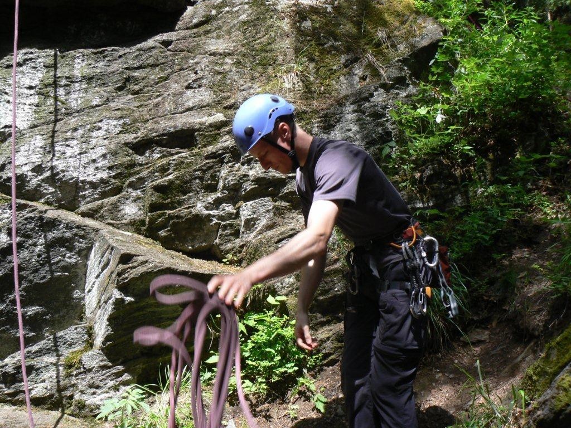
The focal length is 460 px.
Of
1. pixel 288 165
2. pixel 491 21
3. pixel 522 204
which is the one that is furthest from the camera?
pixel 491 21

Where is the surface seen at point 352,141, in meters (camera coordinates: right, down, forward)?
(0.80, -0.87, 5.44)

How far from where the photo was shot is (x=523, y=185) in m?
4.91

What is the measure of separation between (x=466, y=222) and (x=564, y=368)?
2.12 metres

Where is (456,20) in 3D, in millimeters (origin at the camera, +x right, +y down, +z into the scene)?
(2219, -2501, 5918)

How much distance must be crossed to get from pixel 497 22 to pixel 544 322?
13.5 feet

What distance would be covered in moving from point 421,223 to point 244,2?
4297 mm

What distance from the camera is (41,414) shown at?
149 inches

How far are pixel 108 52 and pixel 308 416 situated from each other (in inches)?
207

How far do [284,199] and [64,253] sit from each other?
2.31 m

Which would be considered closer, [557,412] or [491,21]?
[557,412]

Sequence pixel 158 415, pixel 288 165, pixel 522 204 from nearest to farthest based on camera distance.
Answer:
pixel 288 165
pixel 158 415
pixel 522 204

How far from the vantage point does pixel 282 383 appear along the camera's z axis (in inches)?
161

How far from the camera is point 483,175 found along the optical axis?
17.0 ft

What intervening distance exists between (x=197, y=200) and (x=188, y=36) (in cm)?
278

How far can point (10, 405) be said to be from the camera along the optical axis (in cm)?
387

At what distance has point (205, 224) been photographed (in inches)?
198

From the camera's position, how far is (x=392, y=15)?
6676 millimetres

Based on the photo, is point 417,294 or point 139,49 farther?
point 139,49

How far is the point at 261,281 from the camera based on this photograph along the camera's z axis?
1838 millimetres

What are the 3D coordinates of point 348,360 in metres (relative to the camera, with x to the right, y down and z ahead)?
(0.38, 0.90, 2.80)

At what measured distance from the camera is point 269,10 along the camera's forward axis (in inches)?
261

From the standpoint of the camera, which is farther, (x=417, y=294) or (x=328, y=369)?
(x=328, y=369)
